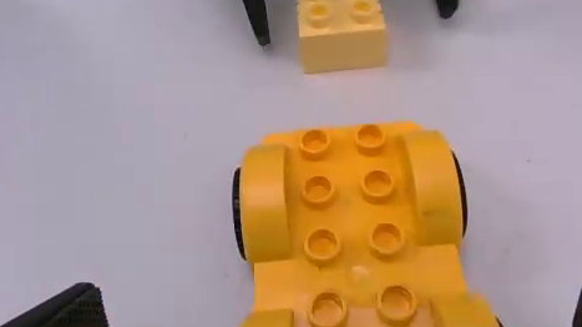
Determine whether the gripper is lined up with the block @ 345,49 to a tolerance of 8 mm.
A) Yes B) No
B
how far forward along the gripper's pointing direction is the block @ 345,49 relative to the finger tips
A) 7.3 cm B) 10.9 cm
B
